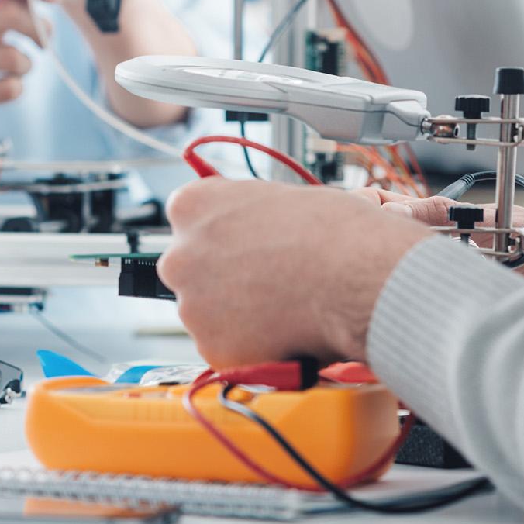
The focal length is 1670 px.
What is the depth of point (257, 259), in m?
0.644
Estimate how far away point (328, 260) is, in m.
0.634
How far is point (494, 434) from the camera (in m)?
0.598
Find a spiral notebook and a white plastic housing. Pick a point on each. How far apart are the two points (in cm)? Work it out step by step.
Spiral notebook: pixel (140, 487), depth: about 59.5 cm
White plastic housing: pixel (280, 94), depth: about 70.5 cm
Offset in the image plane: about 16.2 cm
Depth offset = 70.5 - 59.5 = 11.0 cm
Straight-line distance = sqrt(offset in the image plane^2 + depth offset^2) = sqrt(16.2^2 + 11.0^2) = 19.6 cm
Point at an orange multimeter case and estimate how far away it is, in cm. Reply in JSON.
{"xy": [191, 448], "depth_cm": 61.7}
